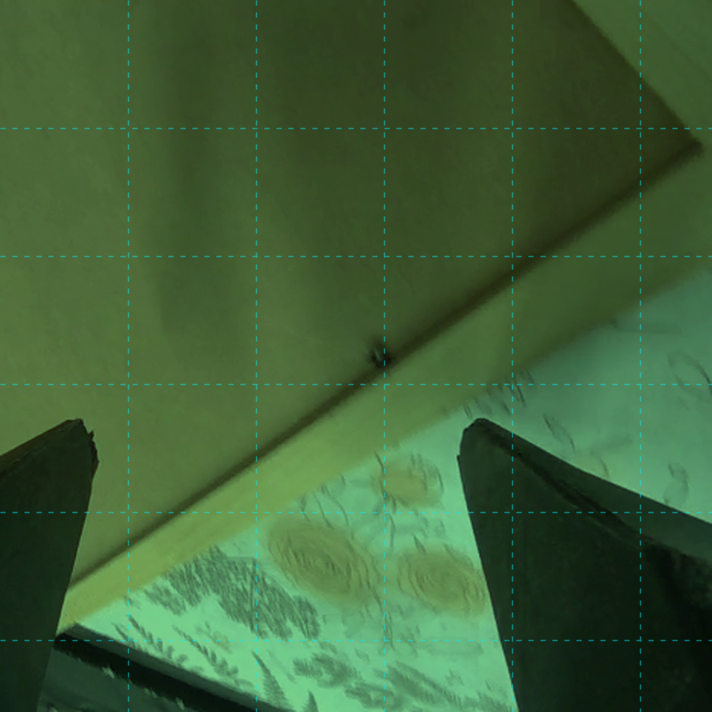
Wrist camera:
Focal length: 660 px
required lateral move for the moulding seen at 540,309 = right
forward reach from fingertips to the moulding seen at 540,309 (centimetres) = 1.2
